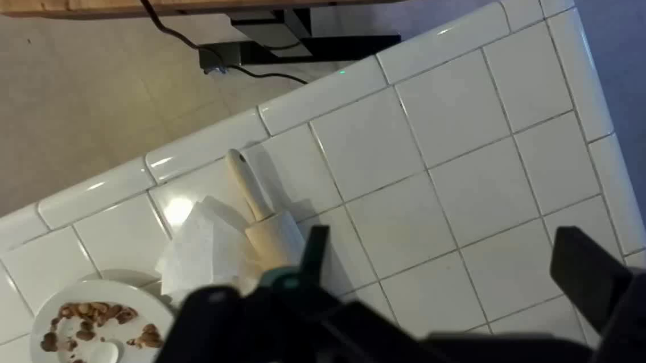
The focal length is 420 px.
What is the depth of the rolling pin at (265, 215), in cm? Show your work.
True span: about 14.2 cm
Edges: (241, 154), (286, 265)
Span in pixels = sqrt((286 - 241)^2 + (265 - 154)^2) = 120 px
Depth = focal length * true span / span in pixels = 420 * 14.2 / 120 = 49.7 cm
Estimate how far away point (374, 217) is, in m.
0.536
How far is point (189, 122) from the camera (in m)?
1.364
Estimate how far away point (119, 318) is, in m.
0.550
